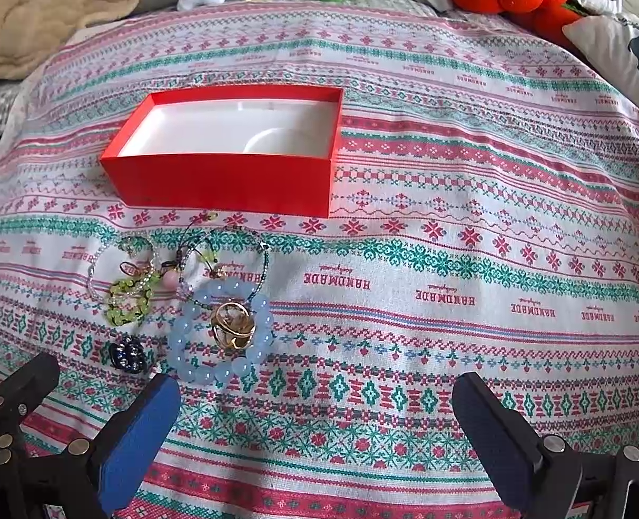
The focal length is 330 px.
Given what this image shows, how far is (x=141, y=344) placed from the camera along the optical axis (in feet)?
0.607

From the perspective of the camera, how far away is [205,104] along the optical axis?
25.5 cm

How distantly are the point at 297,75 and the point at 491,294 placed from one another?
30.2cm

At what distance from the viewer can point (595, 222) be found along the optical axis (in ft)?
0.784

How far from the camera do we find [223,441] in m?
0.155

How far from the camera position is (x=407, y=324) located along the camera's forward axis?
0.195 meters

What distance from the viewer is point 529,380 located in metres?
0.173

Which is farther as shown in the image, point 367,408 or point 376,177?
point 376,177

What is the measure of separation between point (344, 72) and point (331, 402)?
34.8 cm

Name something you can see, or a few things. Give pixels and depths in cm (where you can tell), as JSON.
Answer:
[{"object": "pale blue bead bracelet", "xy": [181, 330]}, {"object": "beige blanket", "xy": [40, 7]}, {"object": "open red box", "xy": [224, 185], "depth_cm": 22.2}, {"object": "green bead bracelet", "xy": [128, 299]}, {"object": "dark clip", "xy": [128, 352], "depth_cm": 17.3}]

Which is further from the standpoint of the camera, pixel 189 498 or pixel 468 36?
pixel 468 36

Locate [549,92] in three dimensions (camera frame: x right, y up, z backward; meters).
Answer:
(0.322, 0.245, -0.326)

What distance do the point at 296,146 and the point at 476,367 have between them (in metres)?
0.199

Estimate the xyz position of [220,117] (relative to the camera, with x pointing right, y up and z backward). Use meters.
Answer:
(-0.085, 0.124, -0.253)

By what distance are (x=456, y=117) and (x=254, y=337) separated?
297mm

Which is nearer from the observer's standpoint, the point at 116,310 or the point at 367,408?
the point at 367,408

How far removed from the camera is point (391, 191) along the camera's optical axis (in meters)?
0.255

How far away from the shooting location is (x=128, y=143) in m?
0.230
